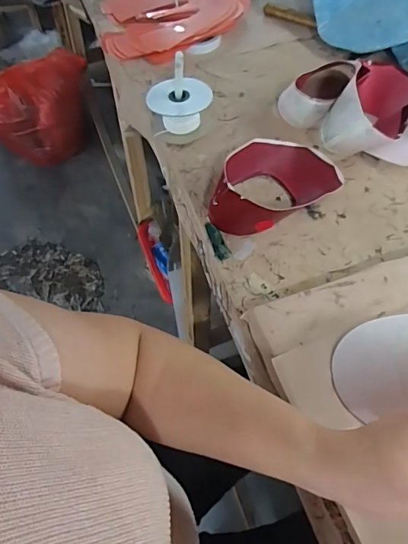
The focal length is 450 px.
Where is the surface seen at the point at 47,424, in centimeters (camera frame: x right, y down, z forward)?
(-8.8, 8.6, 25.7)

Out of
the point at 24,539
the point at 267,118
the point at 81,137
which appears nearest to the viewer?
the point at 24,539

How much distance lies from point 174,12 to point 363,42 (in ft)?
1.079

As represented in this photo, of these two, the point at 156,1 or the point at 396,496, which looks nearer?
the point at 396,496

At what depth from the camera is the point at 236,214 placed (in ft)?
1.747

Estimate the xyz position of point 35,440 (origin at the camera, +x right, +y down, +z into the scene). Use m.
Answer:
(-0.090, 0.090, 0.244)

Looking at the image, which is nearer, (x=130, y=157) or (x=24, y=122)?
(x=130, y=157)

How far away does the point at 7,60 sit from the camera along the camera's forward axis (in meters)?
1.810

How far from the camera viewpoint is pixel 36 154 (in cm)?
155.5

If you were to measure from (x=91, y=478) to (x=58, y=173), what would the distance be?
1444 mm

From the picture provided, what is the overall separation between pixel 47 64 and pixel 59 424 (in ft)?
4.729

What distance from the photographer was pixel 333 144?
0.580 metres

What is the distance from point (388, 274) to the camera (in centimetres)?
49.2

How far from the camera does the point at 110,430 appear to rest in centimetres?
30.0

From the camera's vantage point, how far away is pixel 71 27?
1.568 meters

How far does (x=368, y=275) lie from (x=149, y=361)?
263mm

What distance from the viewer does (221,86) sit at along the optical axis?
2.315 feet

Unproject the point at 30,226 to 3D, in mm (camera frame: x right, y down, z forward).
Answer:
(-549, -146, 1424)

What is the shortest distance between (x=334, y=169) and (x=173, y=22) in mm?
396

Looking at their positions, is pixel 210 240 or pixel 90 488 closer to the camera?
pixel 90 488

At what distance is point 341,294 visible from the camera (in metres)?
0.477

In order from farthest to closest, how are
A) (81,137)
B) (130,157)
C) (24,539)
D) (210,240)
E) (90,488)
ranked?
(81,137) > (130,157) > (210,240) > (90,488) > (24,539)

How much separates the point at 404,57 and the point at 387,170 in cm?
25.2
